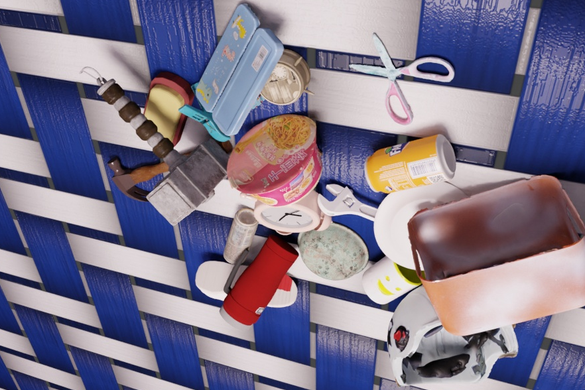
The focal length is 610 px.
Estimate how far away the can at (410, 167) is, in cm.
104.8
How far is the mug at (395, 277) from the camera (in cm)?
121.9
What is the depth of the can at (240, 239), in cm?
132.4
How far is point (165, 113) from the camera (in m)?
1.173
